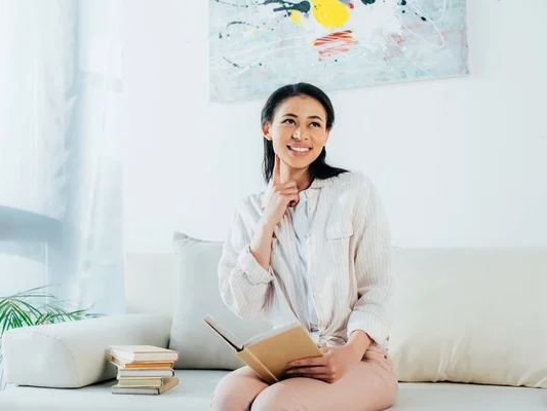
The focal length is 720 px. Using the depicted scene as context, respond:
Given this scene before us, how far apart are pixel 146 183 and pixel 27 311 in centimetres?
73

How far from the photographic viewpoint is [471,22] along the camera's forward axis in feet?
8.12

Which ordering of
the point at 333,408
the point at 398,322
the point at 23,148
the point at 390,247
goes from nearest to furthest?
the point at 333,408
the point at 390,247
the point at 398,322
the point at 23,148

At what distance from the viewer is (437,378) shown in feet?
6.70

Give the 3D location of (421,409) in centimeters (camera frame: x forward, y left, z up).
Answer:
(171, -35, -48)

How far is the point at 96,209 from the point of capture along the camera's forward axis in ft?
10.1

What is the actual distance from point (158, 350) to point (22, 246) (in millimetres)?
1318

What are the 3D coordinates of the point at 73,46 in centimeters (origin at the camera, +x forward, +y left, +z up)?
(314, 87, 69)

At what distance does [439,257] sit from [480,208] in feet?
1.36

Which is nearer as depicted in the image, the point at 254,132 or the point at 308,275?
the point at 308,275

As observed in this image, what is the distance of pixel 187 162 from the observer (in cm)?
294

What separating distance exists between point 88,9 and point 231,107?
32.7 inches

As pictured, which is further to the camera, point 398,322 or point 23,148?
point 23,148

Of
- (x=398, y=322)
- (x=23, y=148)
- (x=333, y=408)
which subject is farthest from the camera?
(x=23, y=148)

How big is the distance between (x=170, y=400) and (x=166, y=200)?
123cm

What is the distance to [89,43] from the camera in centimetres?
313

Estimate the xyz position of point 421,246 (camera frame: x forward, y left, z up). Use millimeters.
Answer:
(2548, -522, -143)

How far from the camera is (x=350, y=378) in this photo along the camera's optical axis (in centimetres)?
158

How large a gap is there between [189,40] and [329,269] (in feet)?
5.07

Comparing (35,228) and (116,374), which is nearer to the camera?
(116,374)

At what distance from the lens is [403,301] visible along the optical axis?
2.12 metres

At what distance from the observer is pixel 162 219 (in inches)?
117

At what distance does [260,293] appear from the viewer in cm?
176
